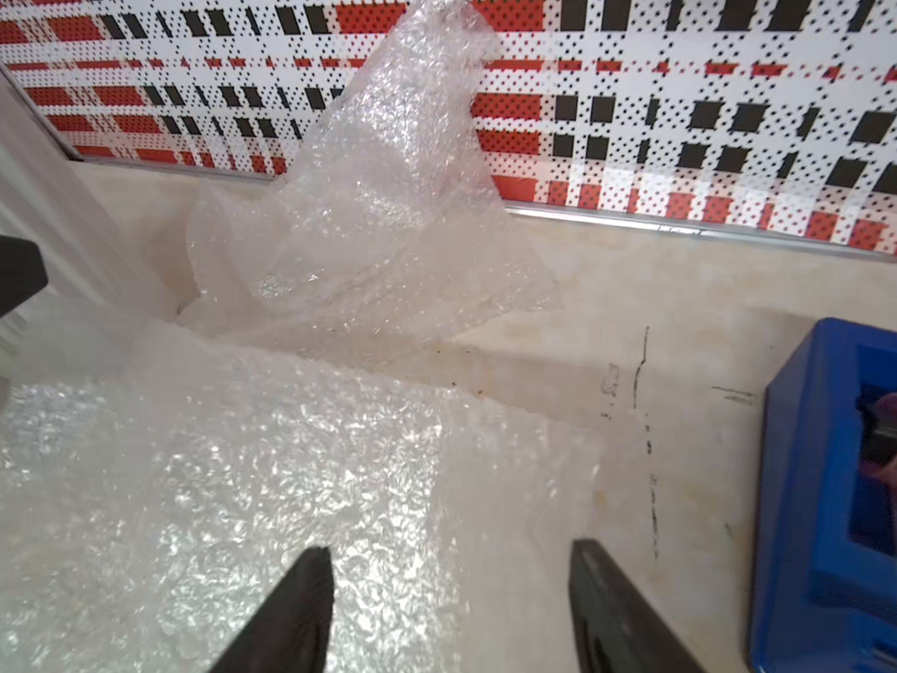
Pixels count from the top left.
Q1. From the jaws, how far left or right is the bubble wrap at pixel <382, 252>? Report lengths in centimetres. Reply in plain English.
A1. The horizontal offset in the image from the tool tip to the bubble wrap at pixel <382, 252> is 5.8 centimetres left.

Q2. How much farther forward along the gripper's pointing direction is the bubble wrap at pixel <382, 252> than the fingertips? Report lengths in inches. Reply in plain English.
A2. Along the gripper's pointing direction, the bubble wrap at pixel <382, 252> lies ahead of the fingertips by 12.2 inches.

